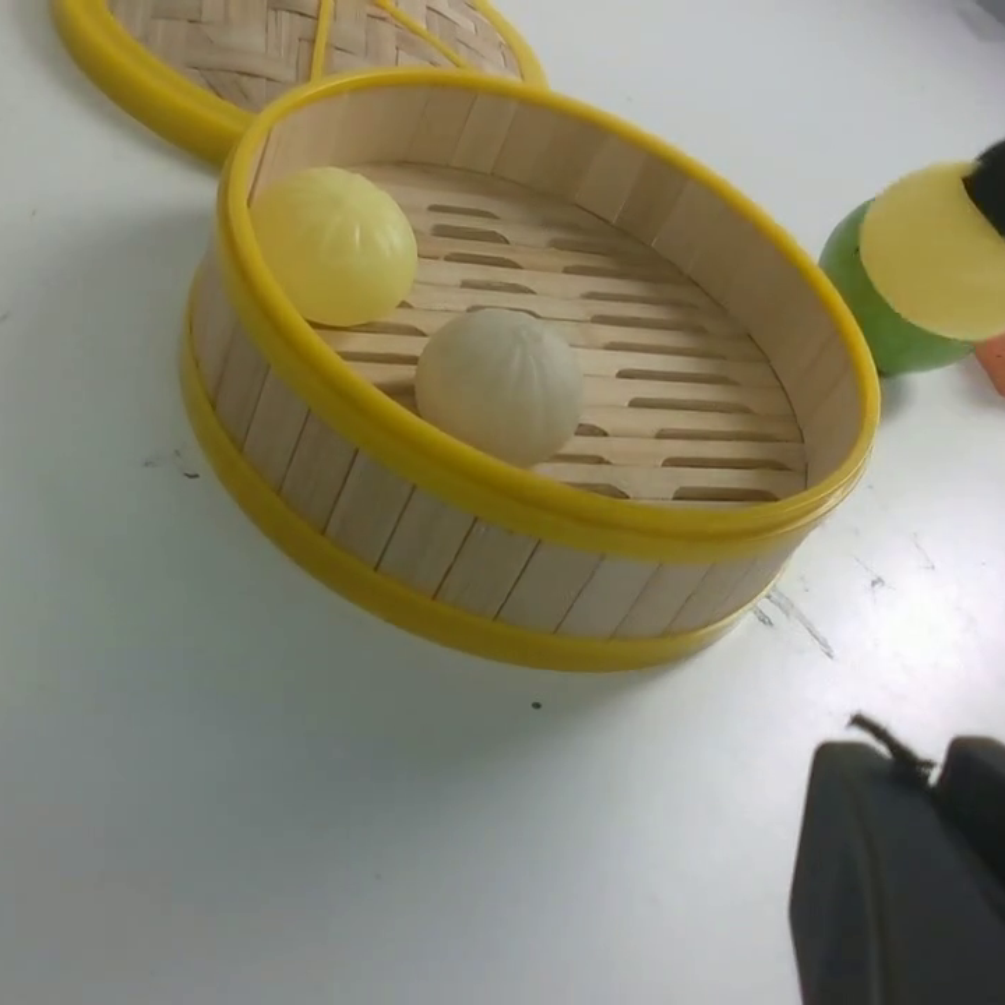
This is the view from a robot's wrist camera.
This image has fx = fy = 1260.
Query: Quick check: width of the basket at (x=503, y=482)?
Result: ~7.6 inches
